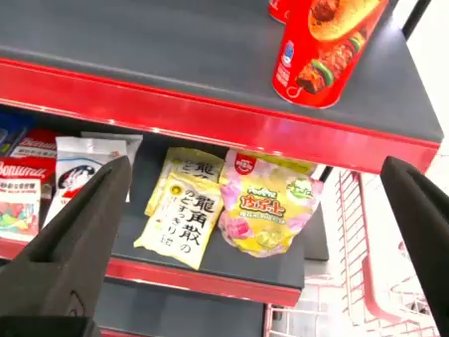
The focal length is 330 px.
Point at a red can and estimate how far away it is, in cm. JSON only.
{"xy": [331, 25], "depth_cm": 22.8}
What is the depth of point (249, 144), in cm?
29.8
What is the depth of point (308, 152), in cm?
30.0
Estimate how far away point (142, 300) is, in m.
0.955
